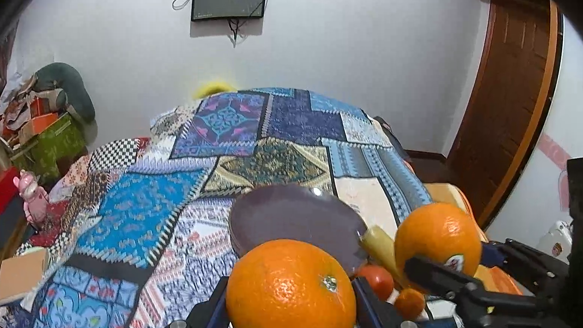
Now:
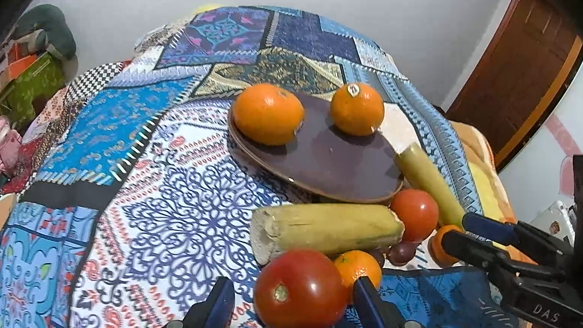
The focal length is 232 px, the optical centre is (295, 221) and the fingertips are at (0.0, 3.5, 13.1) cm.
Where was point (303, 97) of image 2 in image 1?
[291, 190]
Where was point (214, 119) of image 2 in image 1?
[220, 217]
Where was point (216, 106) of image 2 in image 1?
[221, 205]
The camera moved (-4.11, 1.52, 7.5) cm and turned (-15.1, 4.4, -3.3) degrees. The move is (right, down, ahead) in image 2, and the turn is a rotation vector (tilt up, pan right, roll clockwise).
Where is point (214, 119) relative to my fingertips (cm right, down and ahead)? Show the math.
In image 1: (220, 217)
Lens distortion: too large to triangulate
Depth ≈ 21.7 cm
Right of the camera ≈ -8.5 cm
Down from the camera ≈ -10.8 cm
Offset = (right, down, depth) - fingertips = (-8.5, -10.8, 21.7) - (0.0, 3.5, 13.1) = (-8.5, -14.3, 8.6) cm
Is that point where the fingertips would close? no
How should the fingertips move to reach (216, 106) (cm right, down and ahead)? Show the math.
In image 1: (221, 205)
Lens distortion: too large to triangulate
Depth ≈ 22.8 cm
Right of the camera ≈ -8.9 cm
Down from the camera ≈ -13.0 cm
Offset = (right, down, depth) - fingertips = (-8.9, -13.0, 22.8) - (0.0, 3.5, 13.1) = (-8.9, -16.5, 9.7) cm
Is that point where the fingertips would close? no
